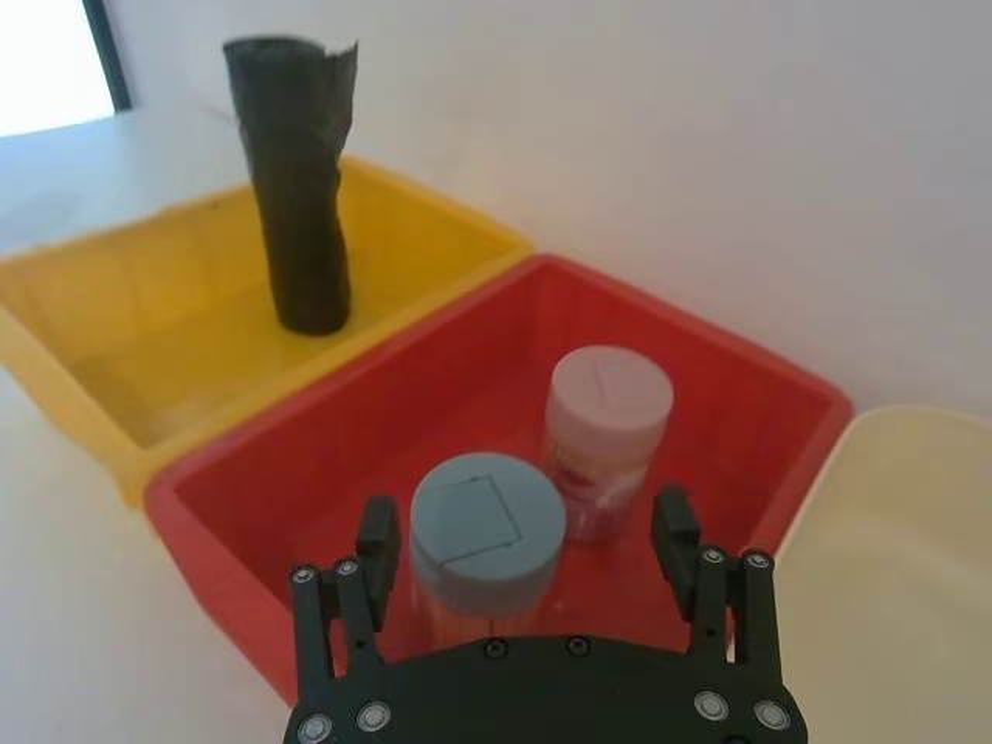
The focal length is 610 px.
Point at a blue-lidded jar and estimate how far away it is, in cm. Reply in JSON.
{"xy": [484, 535], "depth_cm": 18.8}
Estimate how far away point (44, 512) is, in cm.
27.4
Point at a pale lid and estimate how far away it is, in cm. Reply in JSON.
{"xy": [608, 406], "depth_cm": 23.9}
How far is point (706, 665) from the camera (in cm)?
10.6
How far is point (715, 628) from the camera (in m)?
0.13
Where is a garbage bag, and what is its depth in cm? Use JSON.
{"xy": [303, 186], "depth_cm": 31.4}
